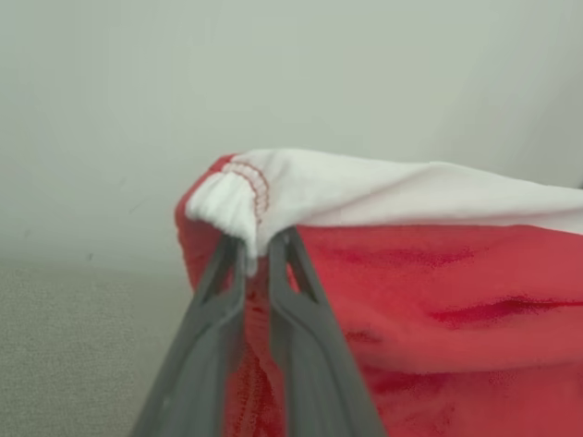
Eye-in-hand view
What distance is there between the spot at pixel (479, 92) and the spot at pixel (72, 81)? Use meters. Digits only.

0.724

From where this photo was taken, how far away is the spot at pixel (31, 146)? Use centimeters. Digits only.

48.6

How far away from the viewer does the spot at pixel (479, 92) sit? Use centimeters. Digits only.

87.1

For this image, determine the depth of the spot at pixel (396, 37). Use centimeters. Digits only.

68.8

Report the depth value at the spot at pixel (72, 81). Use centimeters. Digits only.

47.1

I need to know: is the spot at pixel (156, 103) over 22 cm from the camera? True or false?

True.

